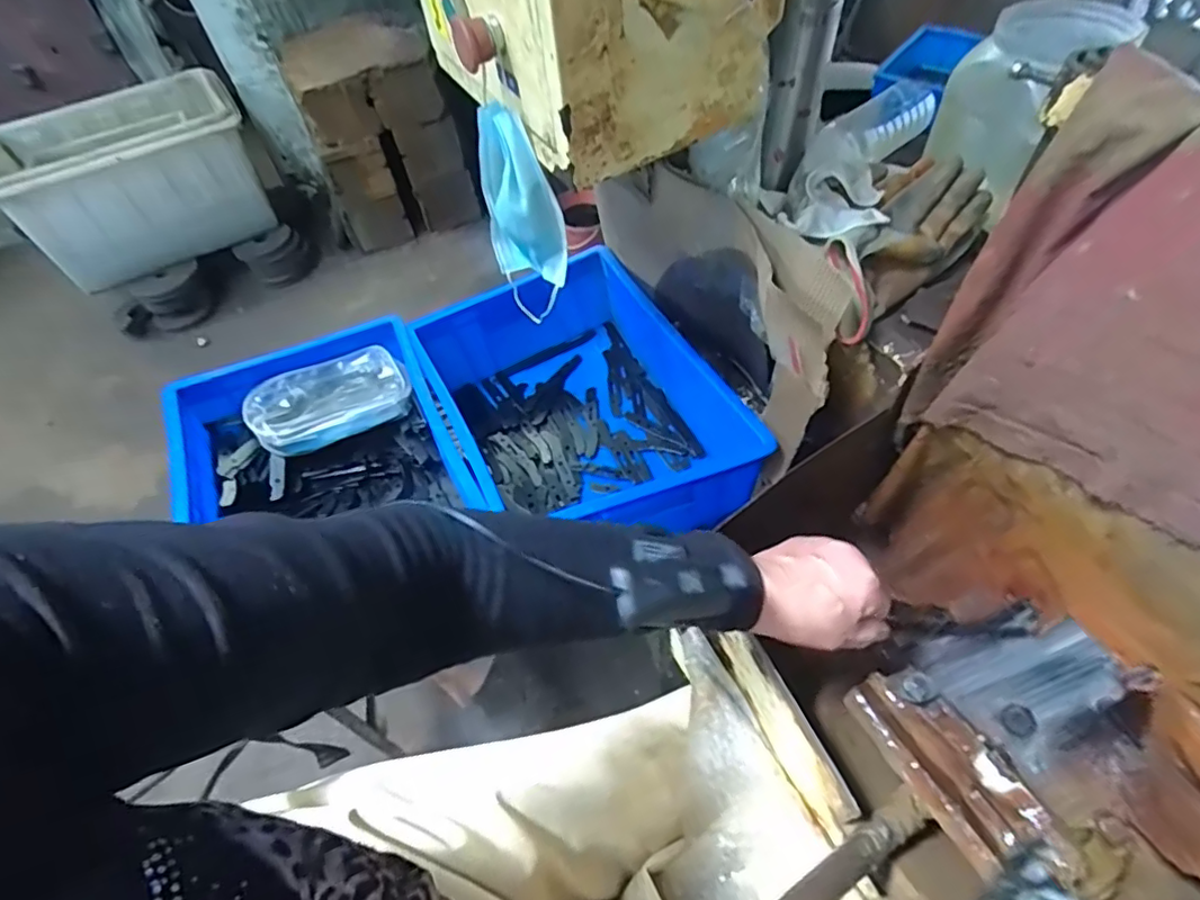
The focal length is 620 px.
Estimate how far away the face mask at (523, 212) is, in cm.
60.8
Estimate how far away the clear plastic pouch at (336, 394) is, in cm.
81.0
